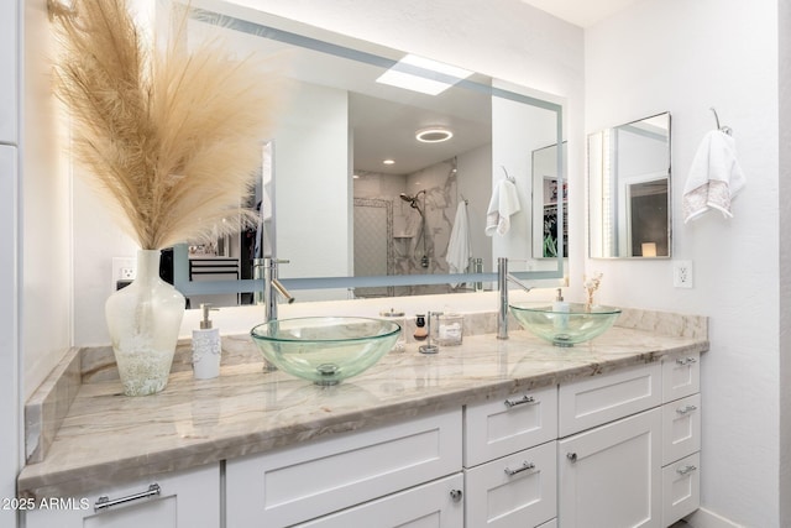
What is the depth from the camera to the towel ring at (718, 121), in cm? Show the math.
Opposite edges: (709, 108), (731, 135)
True size across the view ≈ 13.4 cm
Size in pixels = √((731 − 709)² + (135 − 108)²) = 35 px
Focal length ≈ 410 px
Depth = focal length × true size ÷ size in pixels = 410 × 13.4 ÷ 35 = 157.0 cm
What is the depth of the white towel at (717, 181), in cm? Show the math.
Opposite edges: (721, 129), (688, 221)
True size across the view ≈ 36.1 cm
Size in pixels = √((721 − 688)² + (221 − 129)²) = 98 px
Depth = focal length × true size ÷ size in pixels = 410 × 36.1 ÷ 98 = 151.0 cm
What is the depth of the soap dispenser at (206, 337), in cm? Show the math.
Opposite edges: (206, 304), (206, 379)
True size across the view ≈ 20.6 cm
Size in pixels = 379 − 304 = 75 px
Depth = focal length × true size ÷ size in pixels = 410 × 20.6 ÷ 75 = 112.6 cm
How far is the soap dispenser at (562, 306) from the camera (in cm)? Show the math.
Opposite edges: (561, 288), (561, 330)
True size across the view ≈ 18.4 cm
Size in pixels = 330 − 288 = 42 px
Depth = focal length × true size ÷ size in pixels = 410 × 18.4 ÷ 42 = 179.6 cm
